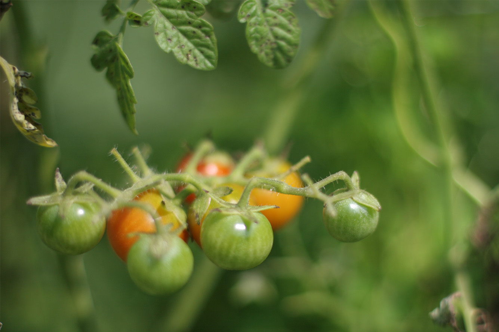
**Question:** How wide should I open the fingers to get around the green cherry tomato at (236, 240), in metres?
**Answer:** about 0.023 m

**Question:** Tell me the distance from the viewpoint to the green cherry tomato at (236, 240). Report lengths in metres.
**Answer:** about 0.186 m

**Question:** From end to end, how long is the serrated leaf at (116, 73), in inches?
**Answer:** about 1.5 in

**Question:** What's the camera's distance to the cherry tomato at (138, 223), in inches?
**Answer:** about 8.2 in

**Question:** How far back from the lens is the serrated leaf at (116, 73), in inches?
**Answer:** about 8.3 in

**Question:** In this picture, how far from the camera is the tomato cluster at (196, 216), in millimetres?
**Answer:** about 204 mm

